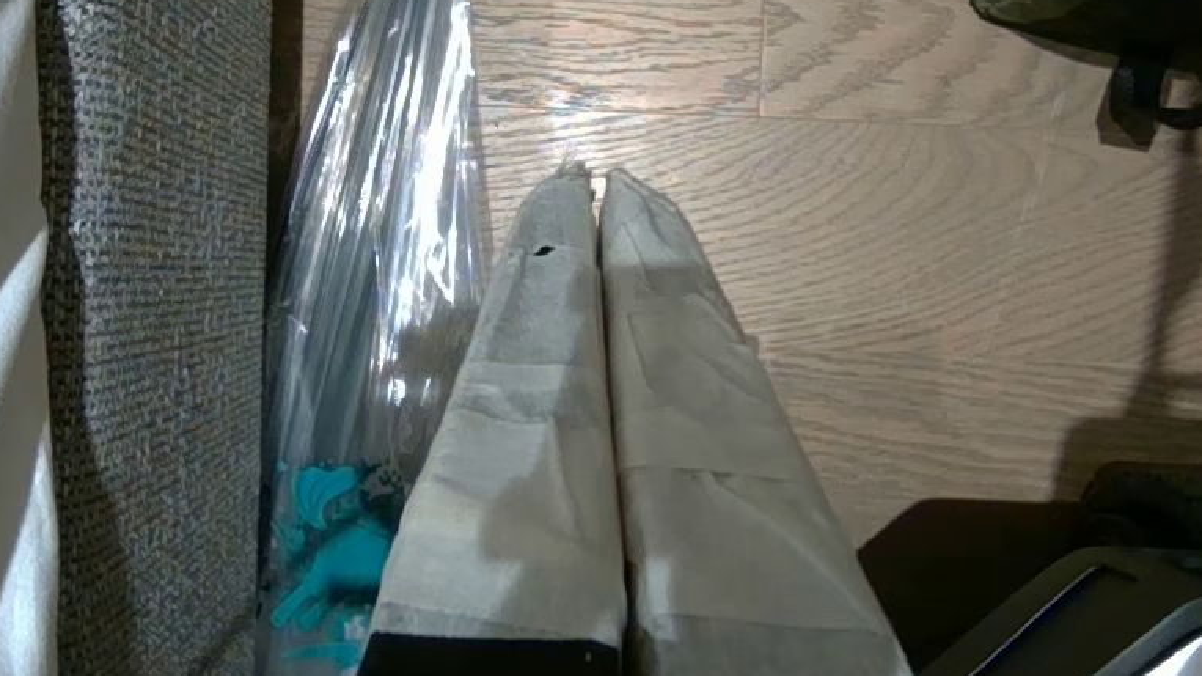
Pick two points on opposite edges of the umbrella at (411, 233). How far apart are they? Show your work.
Real size ≈ 10.8 cm
Endpoints: (289, 209), (483, 248)
Size in the image = √((483 - 289)² + (248 - 209)²) = 198 px
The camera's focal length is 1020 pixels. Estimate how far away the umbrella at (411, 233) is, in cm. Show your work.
Distance = focal length × real size / size in the image = 1020 × 10.8 / 198 = 55.6 cm
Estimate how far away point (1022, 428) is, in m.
0.584
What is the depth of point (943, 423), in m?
0.585
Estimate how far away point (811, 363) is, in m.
0.587
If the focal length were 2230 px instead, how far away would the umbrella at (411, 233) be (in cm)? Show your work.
Distance = focal length × real size / size in the image = 2230 × 10.8 / 198 = 121.6 cm
